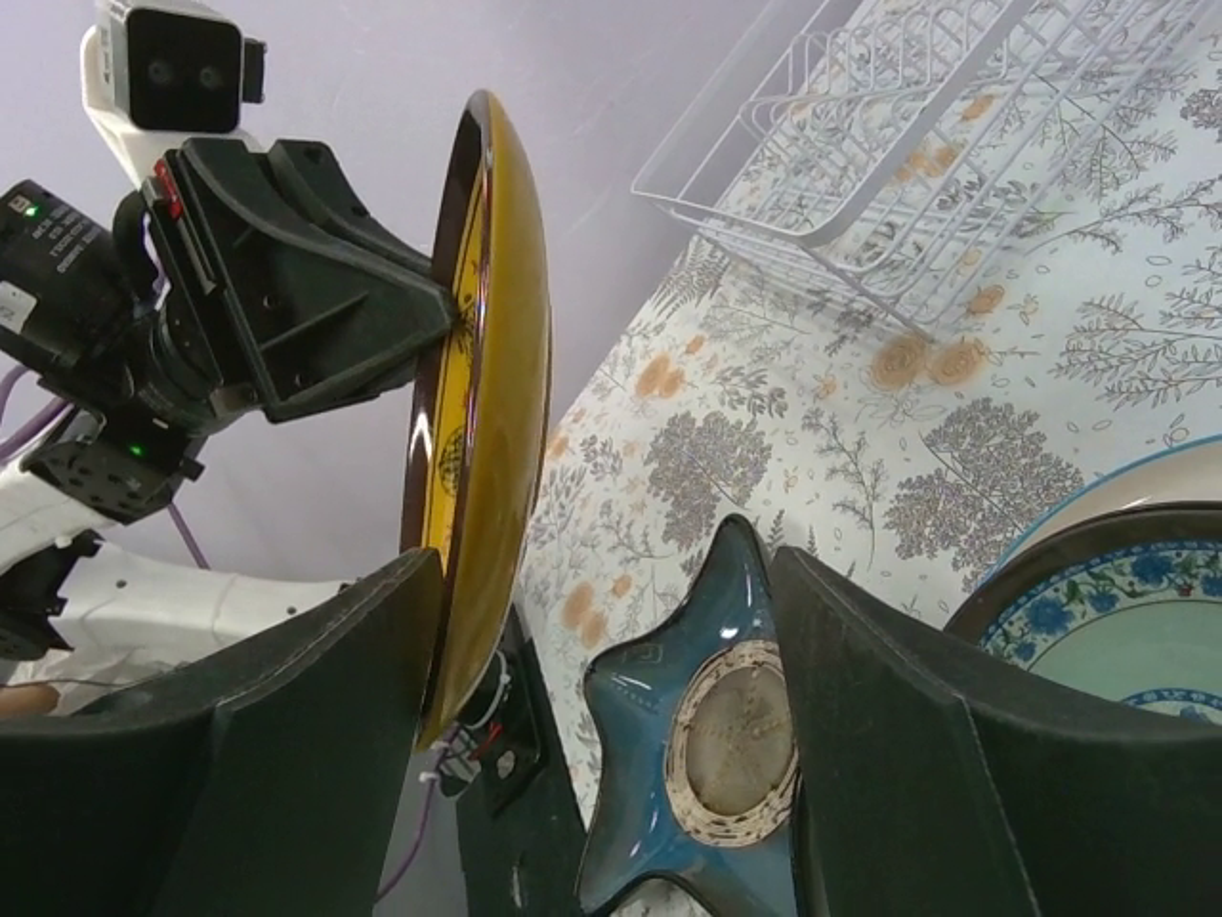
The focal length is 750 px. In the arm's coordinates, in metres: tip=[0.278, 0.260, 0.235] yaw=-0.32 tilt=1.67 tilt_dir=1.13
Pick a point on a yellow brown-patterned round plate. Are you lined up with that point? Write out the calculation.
Yellow brown-patterned round plate: at (485, 383)
Going straight down, the gripper lands at: (1117, 852)
Error right in the picture: about 0.023 m (measured parallel to the ground, though from here the point appears left of the landing spot)
Error up in the picture: about -0.003 m
Picture right, in the arm's axes = (cos(yaw), sin(yaw)) = (cos(-0.32), sin(-0.32)) = (0.949, -0.315)
Picture up, in the arm's axes = (-sin(yaw), cos(yaw)) = (0.315, 0.949)
Move = error right * picture right + error up * picture up = 0.023 * (0.949, -0.315) + (-0.003) * (0.315, 0.949) = (0.021, -0.010) m
Target = tip + move = (0.278, 0.260) + (0.021, -0.010) = (0.299, 0.250) m
Distance to move = sqrt(0.021^2 + (-0.010)^2) = 0.023 m
Lined up (within 0.02 m)? 0.023 >= 0.02, so no
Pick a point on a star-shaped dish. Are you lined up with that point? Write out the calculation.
Star-shaped dish: at (684, 698)
Going straight down, the gripper lands at: (1117, 852)
Error right in the picture: about -0.177 m
Error up in the picture: about 0.135 m
Picture right, in the arm's axes = (cos(yaw), sin(yaw)) = (cos(-0.32), sin(-0.32)) = (0.949, -0.315)
Picture up, in the arm's axes = (-sin(yaw), cos(yaw)) = (0.315, 0.949)
Move = error right * picture right + error up * picture up = -0.177 * (0.949, -0.315) + 0.135 * (0.315, 0.949) = (-0.125, 0.184) m
Target = tip + move = (0.278, 0.260) + (-0.125, 0.184) = (0.153, 0.444) m
Distance to move = sqrt((-0.125)^2 + 0.184^2) = 0.222 m
Lined up (within 0.02 m)? 0.222 >= 0.02, so no
